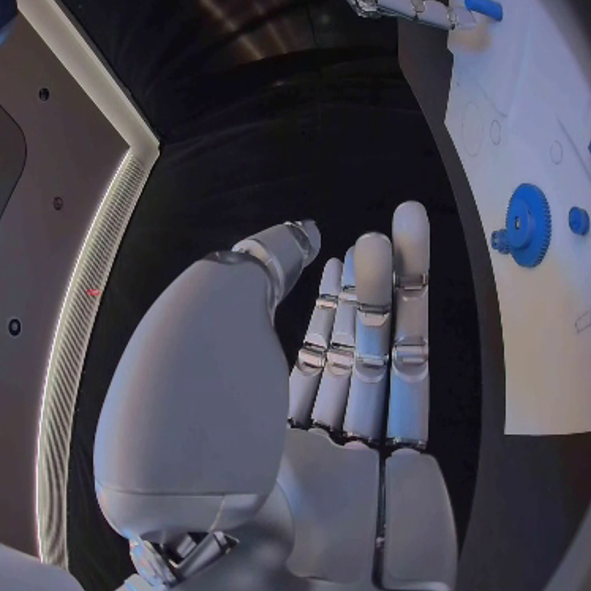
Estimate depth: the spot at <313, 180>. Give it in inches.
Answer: about 31.8 inches
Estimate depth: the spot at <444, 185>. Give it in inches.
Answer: about 25.6 inches
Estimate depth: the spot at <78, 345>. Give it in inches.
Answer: about 35.3 inches
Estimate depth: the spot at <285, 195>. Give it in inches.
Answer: about 32.4 inches
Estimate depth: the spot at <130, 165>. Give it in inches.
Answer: about 49.7 inches
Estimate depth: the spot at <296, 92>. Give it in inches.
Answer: about 40.4 inches
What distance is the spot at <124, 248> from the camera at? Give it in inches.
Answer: about 43.5 inches
